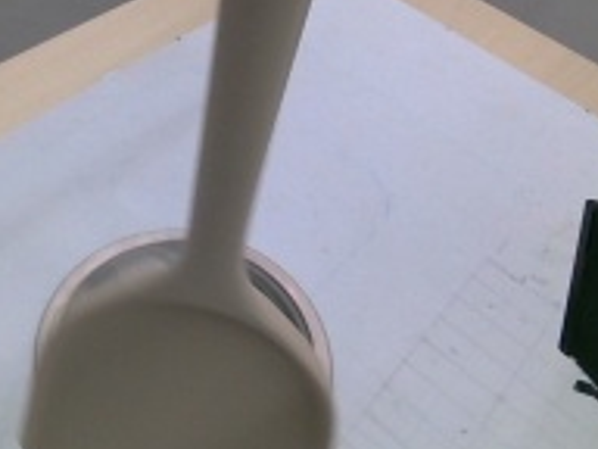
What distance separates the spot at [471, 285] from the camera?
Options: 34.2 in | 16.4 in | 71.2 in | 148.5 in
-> 16.4 in
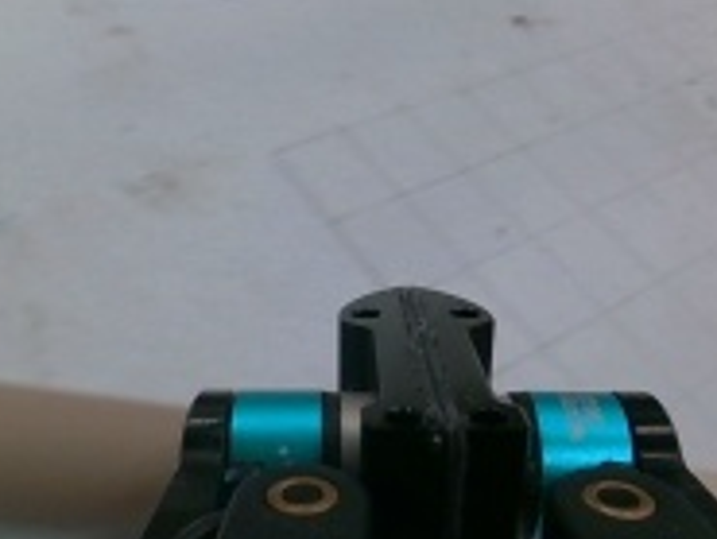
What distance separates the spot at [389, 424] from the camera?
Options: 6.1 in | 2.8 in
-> 2.8 in
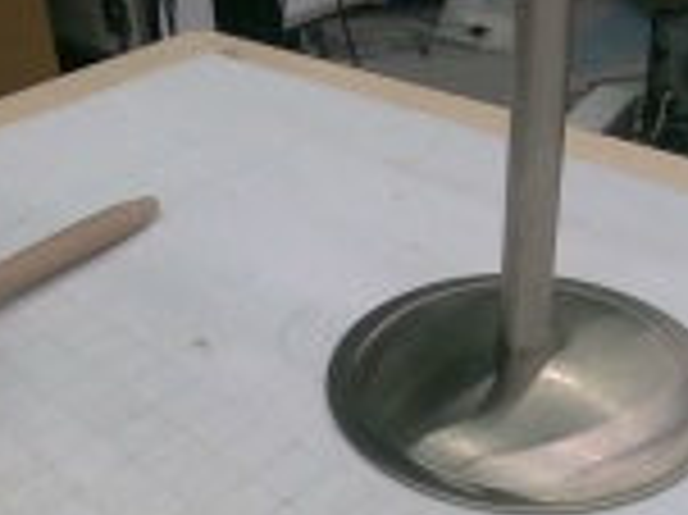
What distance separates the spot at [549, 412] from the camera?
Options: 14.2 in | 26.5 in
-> 14.2 in
